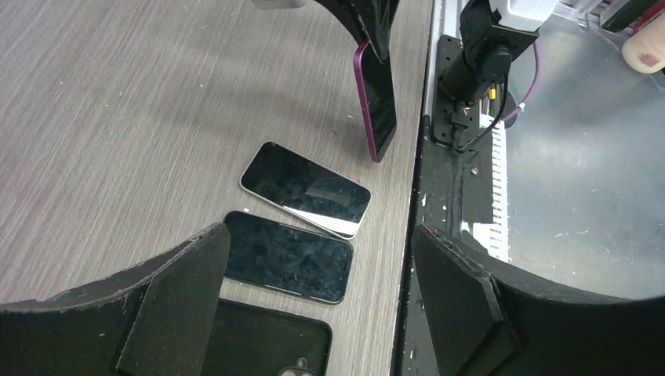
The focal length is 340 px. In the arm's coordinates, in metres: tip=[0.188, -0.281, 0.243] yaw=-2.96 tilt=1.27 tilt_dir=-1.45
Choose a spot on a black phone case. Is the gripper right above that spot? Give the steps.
Black phone case: at (264, 341)
Spot straight below the gripper: (288, 288)
Offset right in the picture ≈ -0.021 m
Offset up in the picture ≈ -0.051 m
Picture right, in the arm's axes = (cos(yaw), sin(yaw)) = (cos(-2.96), sin(-2.96)) = (-0.984, -0.181)
Picture up, in the arm's axes = (-sin(yaw), cos(yaw)) = (0.181, -0.984)
Move = offset right × picture right + offset up × picture up = -0.021 × (-0.984, -0.181) + (-0.051) × (0.181, -0.984) = (0.011, 0.054) m
Goal = tip + move = (0.188, -0.281) + (0.011, 0.054) = (0.199, -0.227) m
Distance to move = √(0.011² + 0.054²) = 0.055 m
Lined up (within 0.02 m)? 0.055 ≥ 0.02, so no
